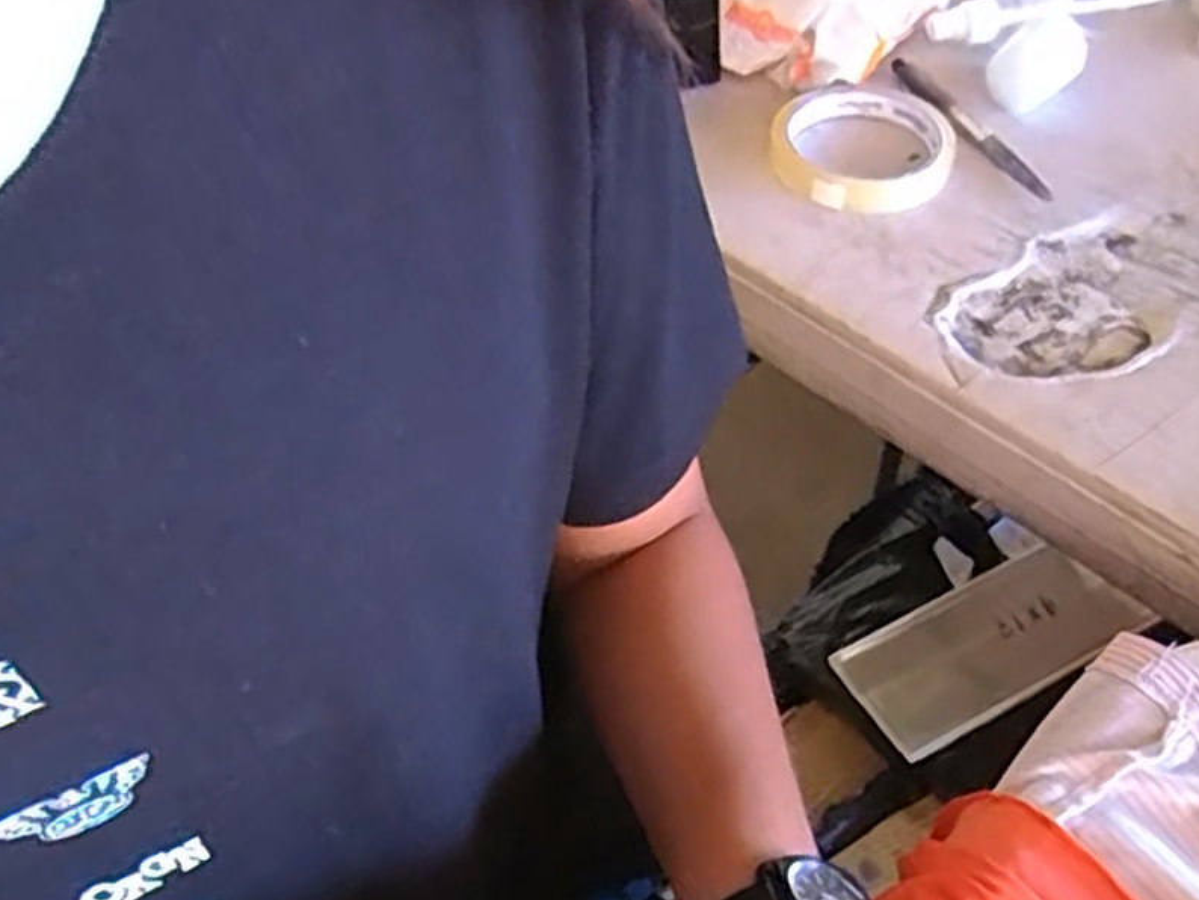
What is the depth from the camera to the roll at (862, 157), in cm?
51.5
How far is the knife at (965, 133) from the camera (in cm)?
52.9
